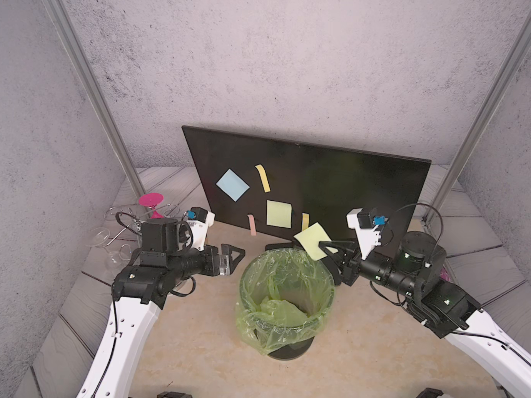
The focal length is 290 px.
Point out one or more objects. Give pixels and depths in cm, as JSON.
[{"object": "small pink strip note", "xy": [252, 227], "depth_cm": 93.2}, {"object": "green square sticky note", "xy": [279, 213], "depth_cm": 82.9}, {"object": "yellow strip sticky note", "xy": [266, 185], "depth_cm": 77.2}, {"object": "chrome wire glass rack", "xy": [121, 233], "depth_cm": 80.2}, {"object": "black mesh trash bin", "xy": [285, 294], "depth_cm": 88.4}, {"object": "green plastic bin liner", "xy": [286, 293], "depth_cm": 88.3}]
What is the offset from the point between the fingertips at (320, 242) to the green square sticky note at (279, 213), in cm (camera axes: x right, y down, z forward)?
-8.7, -8.0, 20.4
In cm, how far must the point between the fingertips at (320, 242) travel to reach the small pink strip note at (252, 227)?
35.4
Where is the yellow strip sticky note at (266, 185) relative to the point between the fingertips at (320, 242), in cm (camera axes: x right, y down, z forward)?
-12.1, -14.9, 14.8
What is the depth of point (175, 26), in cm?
75.7
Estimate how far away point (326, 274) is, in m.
0.745
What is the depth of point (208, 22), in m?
0.750
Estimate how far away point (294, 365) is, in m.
0.845
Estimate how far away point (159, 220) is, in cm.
55.5
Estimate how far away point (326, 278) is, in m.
0.743
